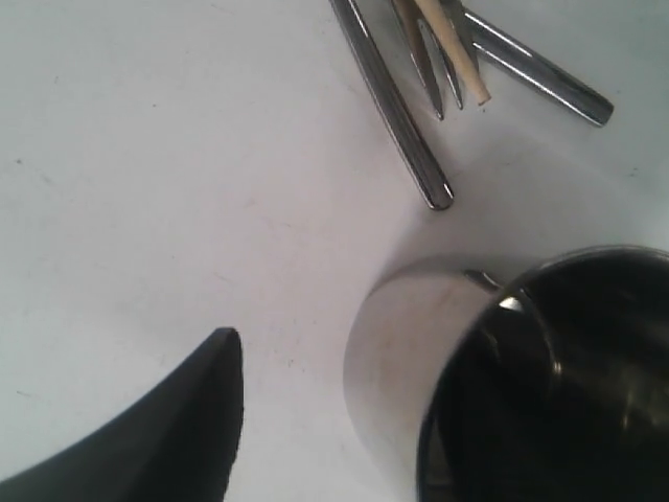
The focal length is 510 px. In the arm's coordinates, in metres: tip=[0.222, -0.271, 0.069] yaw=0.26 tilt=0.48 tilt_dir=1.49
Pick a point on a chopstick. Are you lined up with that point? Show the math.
Chopstick: pixel (470, 75)
Going straight down, the gripper lands at: (314, 341)
Gap right in the picture ≈ 0.046 m
Gap up in the picture ≈ 0.083 m
Picture right, in the arm's axes = (cos(yaw), sin(yaw)) = (cos(0.26), sin(0.26)) = (0.966, 0.257)
Picture up, in the arm's axes = (-sin(yaw), cos(yaw)) = (-0.257, 0.966)
Move = gap right × picture right + gap up × picture up = 0.046 × (0.966, 0.257) + 0.083 × (-0.257, 0.966) = (0.023, 0.092) m
New position = tip + move = (0.222, -0.271) + (0.023, 0.092) = (0.245, -0.179) m
Length of the move = √(0.023² + 0.092²) = 0.095 m
Lined up (within 0.02 m)? 0.095 ≥ 0.02, so no
